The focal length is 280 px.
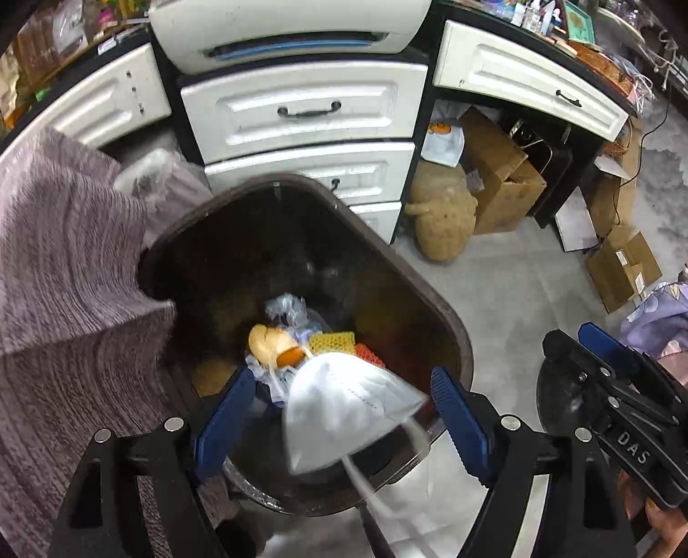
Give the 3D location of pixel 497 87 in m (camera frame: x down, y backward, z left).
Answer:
(-0.408, -0.415, -0.320)

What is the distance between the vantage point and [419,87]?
416 mm

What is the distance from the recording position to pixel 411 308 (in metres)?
0.24

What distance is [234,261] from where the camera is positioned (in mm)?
337

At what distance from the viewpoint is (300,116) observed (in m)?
0.43

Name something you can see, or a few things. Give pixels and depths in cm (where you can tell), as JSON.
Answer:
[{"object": "white face mask", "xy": [342, 411]}, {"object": "brown trash bin", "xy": [456, 334], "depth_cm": 20.1}]

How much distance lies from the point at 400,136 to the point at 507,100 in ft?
0.91

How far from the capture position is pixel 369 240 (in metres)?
0.24

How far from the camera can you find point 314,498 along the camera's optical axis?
0.14 metres

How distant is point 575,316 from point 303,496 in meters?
1.15

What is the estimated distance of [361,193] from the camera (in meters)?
0.63

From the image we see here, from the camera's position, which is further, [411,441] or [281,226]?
[281,226]

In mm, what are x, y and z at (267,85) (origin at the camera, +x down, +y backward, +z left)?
(-322, -366, 125)

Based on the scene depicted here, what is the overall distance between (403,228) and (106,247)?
88.2 centimetres

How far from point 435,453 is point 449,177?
2.537 feet

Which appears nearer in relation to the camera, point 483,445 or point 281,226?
point 483,445

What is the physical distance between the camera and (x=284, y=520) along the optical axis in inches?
19.01
